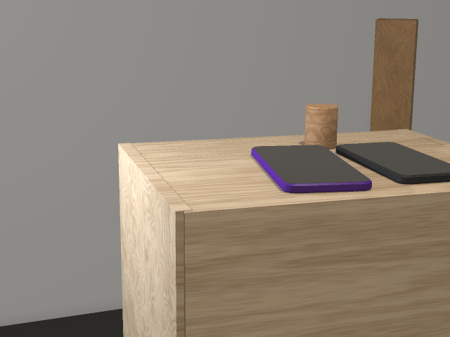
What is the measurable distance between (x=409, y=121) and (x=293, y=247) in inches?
64.08

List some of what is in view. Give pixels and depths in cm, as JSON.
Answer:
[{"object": "phone", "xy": [309, 169], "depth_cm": 65.8}]

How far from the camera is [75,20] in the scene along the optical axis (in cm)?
307.4

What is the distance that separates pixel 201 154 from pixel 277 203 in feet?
0.63

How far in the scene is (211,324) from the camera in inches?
22.84

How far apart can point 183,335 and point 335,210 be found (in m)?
0.15

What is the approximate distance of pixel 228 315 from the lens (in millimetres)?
583

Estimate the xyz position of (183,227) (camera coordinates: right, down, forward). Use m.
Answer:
(-0.031, 0.044, 0.559)

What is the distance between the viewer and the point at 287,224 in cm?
58.0

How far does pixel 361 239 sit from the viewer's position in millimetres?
603

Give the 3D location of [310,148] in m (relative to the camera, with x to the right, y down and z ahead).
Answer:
(0.087, -0.020, 0.750)

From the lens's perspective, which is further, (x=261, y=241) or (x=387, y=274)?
(x=387, y=274)

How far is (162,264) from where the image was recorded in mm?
615

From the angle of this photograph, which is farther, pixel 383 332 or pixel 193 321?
pixel 383 332

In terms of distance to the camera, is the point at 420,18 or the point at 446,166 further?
the point at 420,18

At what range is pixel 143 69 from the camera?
322.4 cm

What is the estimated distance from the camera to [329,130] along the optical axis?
2.562 feet

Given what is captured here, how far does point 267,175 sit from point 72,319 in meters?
2.82
